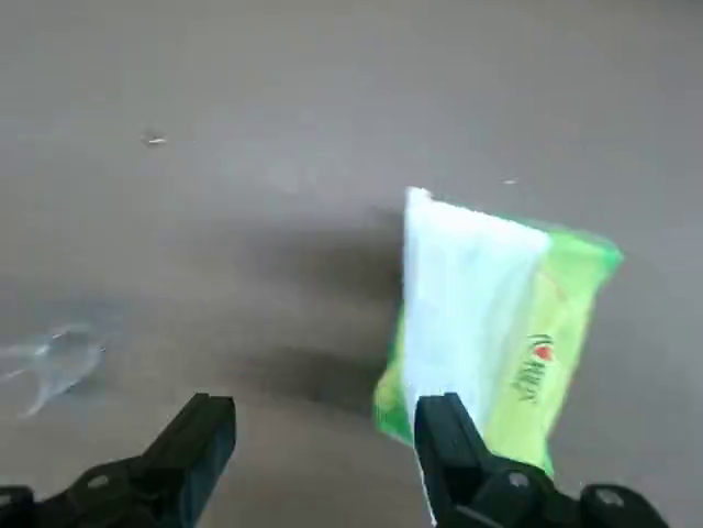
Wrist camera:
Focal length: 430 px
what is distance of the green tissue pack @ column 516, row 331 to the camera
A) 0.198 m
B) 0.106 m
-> A)
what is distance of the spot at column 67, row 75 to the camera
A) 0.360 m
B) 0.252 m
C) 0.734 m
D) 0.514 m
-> B)
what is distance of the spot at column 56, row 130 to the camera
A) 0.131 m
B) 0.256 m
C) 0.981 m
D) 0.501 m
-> B)
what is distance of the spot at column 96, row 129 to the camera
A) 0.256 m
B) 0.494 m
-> A)
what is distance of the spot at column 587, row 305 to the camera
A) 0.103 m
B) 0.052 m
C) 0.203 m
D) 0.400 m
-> C)
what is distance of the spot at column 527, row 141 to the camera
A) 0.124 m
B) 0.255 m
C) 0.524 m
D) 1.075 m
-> B)
